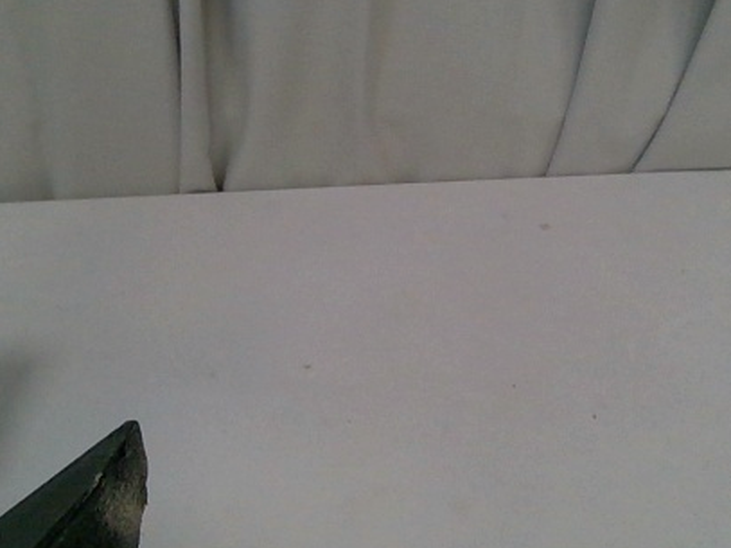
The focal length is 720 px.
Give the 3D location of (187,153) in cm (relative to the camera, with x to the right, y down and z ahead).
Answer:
(-14.2, -9.7, 57.5)

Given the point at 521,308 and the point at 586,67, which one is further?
the point at 586,67

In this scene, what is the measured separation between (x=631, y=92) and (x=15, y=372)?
51.5 centimetres

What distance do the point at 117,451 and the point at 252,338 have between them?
1.141 feet

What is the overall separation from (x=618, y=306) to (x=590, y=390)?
97 mm

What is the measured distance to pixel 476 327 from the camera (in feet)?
1.464

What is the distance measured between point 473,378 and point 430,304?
0.080m

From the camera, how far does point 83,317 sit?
45.4 centimetres

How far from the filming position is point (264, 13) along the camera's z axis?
513mm

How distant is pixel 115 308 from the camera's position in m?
0.462

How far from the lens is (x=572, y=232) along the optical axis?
1.819 feet

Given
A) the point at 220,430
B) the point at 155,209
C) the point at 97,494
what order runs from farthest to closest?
the point at 155,209 > the point at 220,430 > the point at 97,494

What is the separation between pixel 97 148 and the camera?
1.869 ft

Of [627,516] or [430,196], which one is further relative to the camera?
[430,196]

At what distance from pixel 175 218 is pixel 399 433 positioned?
0.989 feet

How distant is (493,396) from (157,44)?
1.116 feet

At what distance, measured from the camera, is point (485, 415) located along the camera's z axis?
1.228 feet

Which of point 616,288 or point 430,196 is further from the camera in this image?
point 430,196

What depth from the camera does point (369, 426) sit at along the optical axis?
367 mm

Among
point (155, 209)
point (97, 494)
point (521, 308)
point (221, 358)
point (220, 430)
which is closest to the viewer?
point (97, 494)

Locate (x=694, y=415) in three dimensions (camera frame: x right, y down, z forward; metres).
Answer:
(0.174, 0.075, 0.376)

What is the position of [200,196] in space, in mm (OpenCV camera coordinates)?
(-142, -66, 615)

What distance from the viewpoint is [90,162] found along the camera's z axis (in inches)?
22.79
